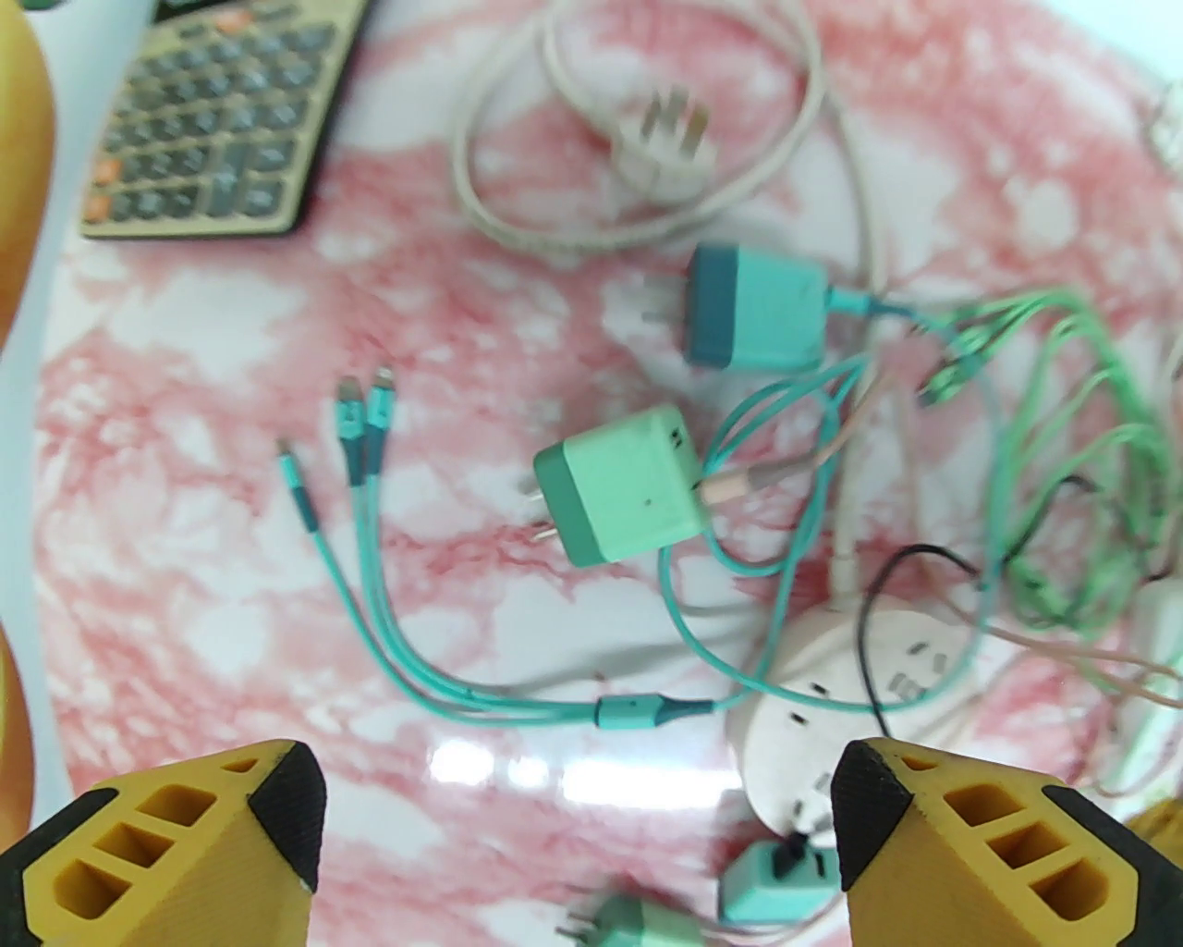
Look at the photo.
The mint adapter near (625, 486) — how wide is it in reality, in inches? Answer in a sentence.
The estimated width of the mint adapter near (625, 486) is 1.9 in.

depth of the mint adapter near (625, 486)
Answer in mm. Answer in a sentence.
The estimated depth of the mint adapter near (625, 486) from the camera is 191 mm.

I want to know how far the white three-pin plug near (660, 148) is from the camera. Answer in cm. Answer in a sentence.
Seen from the camera, the white three-pin plug near (660, 148) lies at a depth of 18.9 cm.

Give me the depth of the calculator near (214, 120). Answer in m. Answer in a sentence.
From the viewpoint of this photo, the calculator near (214, 120) is 0.199 m away.

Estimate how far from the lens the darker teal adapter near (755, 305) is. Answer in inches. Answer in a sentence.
In camera coordinates, the darker teal adapter near (755, 305) has a depth of 7.5 in.

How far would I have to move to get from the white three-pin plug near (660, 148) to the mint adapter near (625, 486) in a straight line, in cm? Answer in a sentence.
The estimated distance from the mint adapter near (625, 486) to the white three-pin plug near (660, 148) is 11.5 cm.

